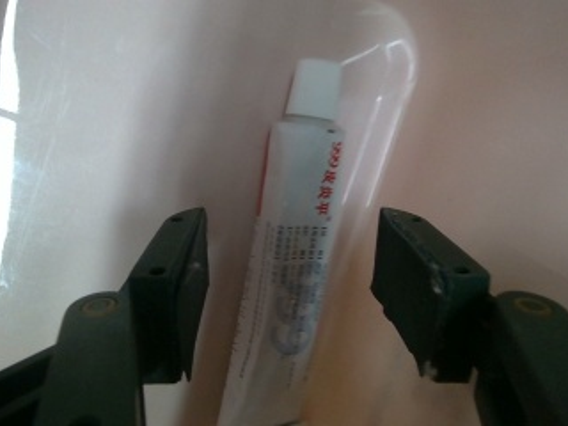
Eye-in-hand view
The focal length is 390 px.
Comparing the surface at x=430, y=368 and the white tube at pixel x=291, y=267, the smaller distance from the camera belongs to the surface at x=430, y=368.
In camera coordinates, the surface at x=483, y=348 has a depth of 6.9 centimeters.
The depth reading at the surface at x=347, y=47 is 12.6 centimeters.
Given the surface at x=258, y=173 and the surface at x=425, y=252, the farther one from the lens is the surface at x=258, y=173.
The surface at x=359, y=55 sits 12.8 centimeters from the camera.
